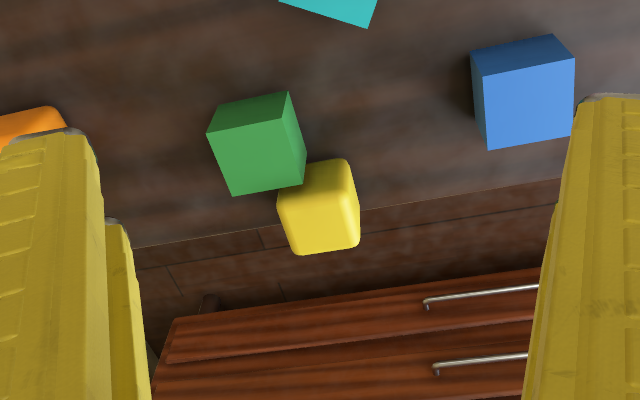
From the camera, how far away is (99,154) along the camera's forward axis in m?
0.415

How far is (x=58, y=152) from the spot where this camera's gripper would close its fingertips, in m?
0.069

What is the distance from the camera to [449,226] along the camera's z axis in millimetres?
1357

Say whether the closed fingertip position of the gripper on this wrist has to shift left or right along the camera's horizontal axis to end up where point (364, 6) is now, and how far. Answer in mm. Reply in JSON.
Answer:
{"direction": "right", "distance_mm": 23}

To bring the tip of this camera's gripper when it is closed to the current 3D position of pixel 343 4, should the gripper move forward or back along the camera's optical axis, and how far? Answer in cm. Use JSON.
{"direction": "forward", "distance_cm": 15.0}

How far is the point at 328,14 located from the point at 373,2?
2.6 centimetres

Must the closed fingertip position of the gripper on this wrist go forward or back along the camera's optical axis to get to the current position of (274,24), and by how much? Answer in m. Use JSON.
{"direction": "forward", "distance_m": 0.201}

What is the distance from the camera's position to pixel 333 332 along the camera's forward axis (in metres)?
1.265

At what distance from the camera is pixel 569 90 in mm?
320

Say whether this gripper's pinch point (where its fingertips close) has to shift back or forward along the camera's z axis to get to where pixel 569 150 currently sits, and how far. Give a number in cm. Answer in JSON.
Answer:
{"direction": "back", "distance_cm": 3.6}

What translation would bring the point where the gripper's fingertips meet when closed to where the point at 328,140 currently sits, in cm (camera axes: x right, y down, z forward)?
(0.4, -3.9, 25.1)

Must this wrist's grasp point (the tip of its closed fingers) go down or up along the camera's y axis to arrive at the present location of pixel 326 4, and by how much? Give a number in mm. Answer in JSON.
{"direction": "up", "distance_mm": 104}

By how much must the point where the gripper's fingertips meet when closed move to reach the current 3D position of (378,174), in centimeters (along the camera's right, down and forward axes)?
(4.4, -1.4, 26.7)

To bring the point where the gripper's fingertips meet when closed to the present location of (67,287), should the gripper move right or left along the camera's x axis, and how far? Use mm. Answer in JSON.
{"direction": "left", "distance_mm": 45}

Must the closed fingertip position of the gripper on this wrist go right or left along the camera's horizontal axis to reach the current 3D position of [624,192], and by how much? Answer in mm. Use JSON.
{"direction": "right", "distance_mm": 52}

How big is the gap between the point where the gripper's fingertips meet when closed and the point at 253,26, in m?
0.235

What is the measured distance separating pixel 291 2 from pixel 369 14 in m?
0.045

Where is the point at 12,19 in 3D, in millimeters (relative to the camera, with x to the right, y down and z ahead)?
(-207, -122, 354)

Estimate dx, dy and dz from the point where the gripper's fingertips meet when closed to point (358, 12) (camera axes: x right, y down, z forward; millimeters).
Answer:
(19, -101, 152)
